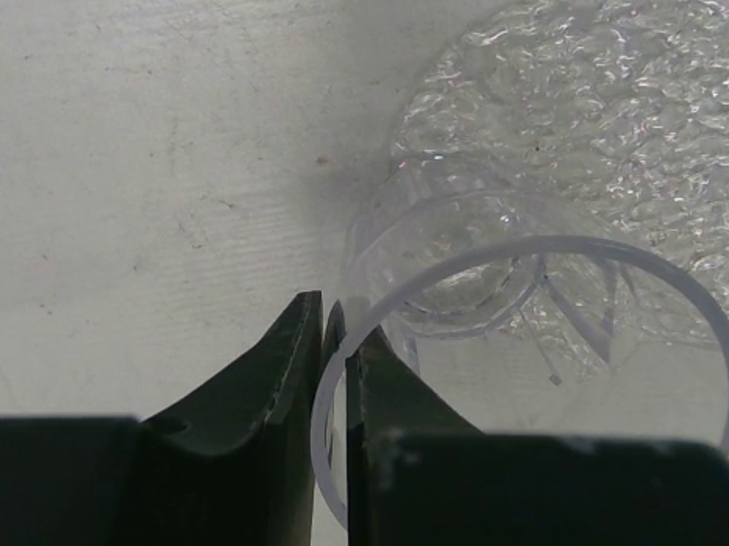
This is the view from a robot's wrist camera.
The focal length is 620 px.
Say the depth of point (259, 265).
around 8.2 in

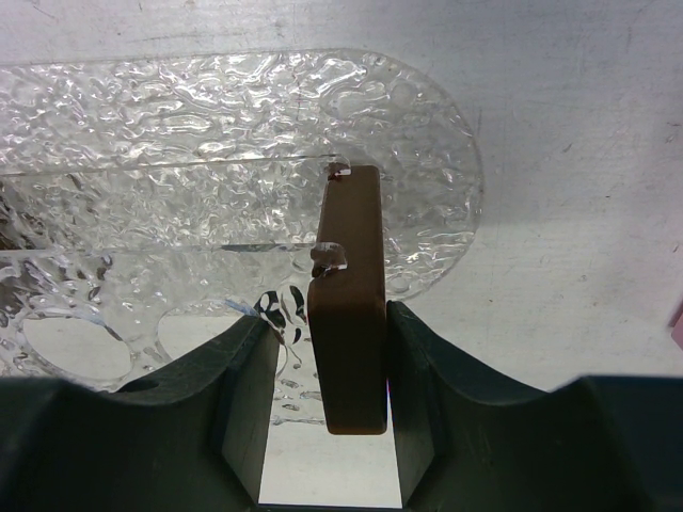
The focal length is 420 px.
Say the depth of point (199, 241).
around 7.4 in

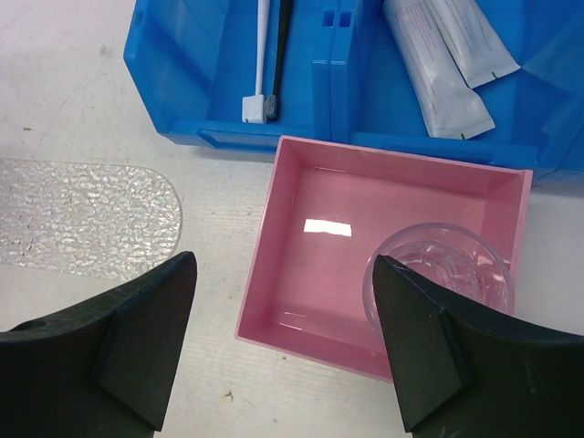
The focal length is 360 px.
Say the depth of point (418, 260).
around 11.3 in

